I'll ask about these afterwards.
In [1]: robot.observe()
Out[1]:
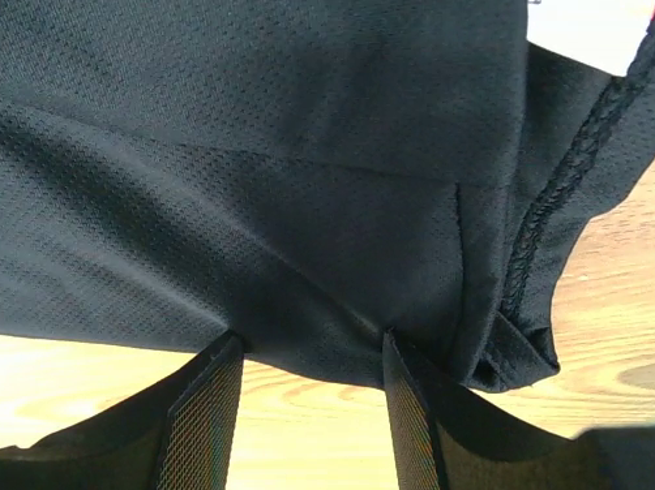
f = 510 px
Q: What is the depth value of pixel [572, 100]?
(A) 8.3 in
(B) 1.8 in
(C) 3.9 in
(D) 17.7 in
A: (C)
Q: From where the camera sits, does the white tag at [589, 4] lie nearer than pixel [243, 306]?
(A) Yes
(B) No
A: (A)
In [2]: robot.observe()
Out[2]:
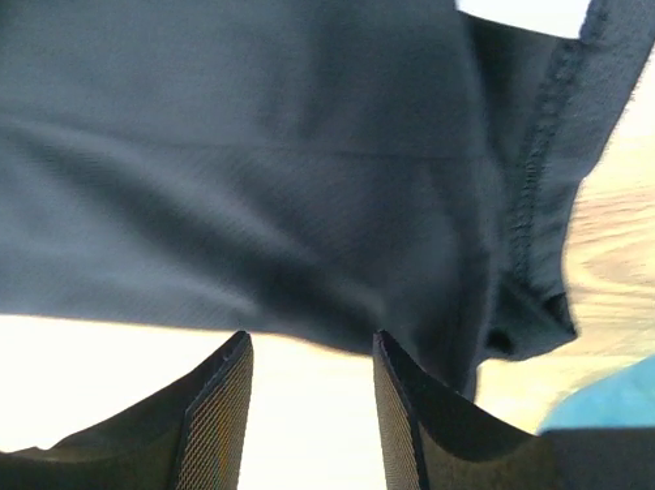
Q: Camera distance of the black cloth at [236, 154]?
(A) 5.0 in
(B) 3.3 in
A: (A)
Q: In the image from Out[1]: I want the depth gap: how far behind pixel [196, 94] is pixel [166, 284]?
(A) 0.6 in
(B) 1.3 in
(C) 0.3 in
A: (B)
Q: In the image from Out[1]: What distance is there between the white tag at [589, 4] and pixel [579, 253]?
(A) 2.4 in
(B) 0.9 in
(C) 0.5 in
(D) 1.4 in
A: (A)
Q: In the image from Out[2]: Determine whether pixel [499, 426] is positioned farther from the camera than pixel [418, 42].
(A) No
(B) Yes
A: (A)
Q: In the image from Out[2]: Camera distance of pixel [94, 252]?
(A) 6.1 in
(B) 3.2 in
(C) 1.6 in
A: (A)
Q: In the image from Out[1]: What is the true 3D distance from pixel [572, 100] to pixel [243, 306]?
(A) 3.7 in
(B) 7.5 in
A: (A)
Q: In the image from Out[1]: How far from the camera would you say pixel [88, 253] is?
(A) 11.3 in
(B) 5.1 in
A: (B)
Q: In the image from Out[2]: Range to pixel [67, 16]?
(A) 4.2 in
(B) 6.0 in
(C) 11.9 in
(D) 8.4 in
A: (A)
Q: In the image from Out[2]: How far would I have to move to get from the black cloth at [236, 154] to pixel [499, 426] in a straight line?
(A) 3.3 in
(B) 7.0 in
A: (A)
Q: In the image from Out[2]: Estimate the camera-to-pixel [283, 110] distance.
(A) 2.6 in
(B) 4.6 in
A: (B)
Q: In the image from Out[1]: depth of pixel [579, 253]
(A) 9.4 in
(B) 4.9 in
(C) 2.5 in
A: (B)
